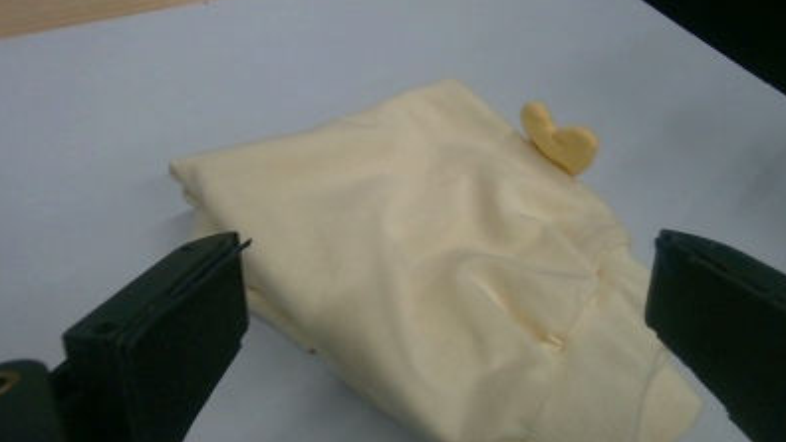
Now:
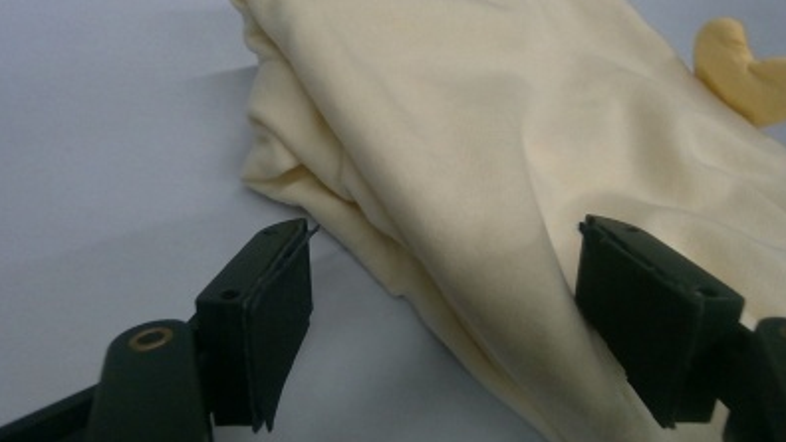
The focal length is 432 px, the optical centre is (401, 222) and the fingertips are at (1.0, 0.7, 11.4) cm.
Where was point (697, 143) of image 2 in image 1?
[519, 199]
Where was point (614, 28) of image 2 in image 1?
[467, 118]
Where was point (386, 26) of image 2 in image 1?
[271, 170]
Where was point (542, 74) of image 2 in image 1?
[408, 168]
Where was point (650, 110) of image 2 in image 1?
[485, 180]
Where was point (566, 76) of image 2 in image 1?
[429, 164]
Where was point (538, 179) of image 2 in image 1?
[395, 248]
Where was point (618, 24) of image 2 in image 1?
[470, 115]
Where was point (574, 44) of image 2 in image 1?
[437, 137]
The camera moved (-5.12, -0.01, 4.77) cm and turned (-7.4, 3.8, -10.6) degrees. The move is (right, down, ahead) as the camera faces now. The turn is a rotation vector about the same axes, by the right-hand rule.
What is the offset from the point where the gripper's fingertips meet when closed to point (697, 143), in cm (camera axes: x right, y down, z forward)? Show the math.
In image 1: (519, 199)
Lens distortion: small
With the camera's turn undone = (519, 199) rotated by (7.4, -3.8, 10.6) degrees = (497, 163)
Shift in x = 497 − 697 = -200 px
Pixels from centre = 497 − 401 = 96 px
Depth = (focal length × move right − pixels from centre × move ahead) ÷ shift = (432 × (-5.12) − 96 × 4.77) ÷ (-200) = (-2211.84 − 457.92) ÷ (-200) = -2669.76 ÷ (-200) = 13.3 cm
Right of the camera = (x − centre x) × depth ÷ focal length = (697 − 401) × 13.3 ÷ 432 = 9.1 cm
Down from the camera = (y − centre y) × depth ÷ focal length = (143 − 222) × 13.3 ÷ 432 = -2.4 cm
Offset = (right, down, depth) − fingertips = (9.1, -2.4, 13.3) − (1.0, 0.7, 11.4) = (8.1, -3.1, 1.9) cm
Would closing now pinch that exact spot? no
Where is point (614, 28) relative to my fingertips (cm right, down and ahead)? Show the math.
In image 1: (467, 118)
Lens distortion: small
With the camera's turn undone = (467, 118) rotated by (7.4, -3.8, 10.6) degrees = (464, 70)
Shift in x = 464 − 614 = -150 px
Pixels from centre = 464 − 401 = 63 px
Depth = (focal length × move right − pixels from centre × move ahead) ÷ shift = (432 × (-5.12) − 63 × 4.77) ÷ (-150) = (-2211.84 − 300.51) ÷ (-150) = -2512.35 ÷ (-150) = 16.7 cm
Right of the camera = (x − centre x) × depth ÷ focal length = (614 − 401) × 16.7 ÷ 432 = 8.2 cm
Down from the camera = (y − centre y) × depth ÷ focal length = (28 − 222) × 16.7 ÷ 432 = -7.5 cm
Offset = (right, down, depth) − fingertips = (8.2, -7.5, 16.7) − (1.0, 0.7, 11.4) = (7.2, -8.2, 5.3) cm
Would closing now pinch that exact spot? no
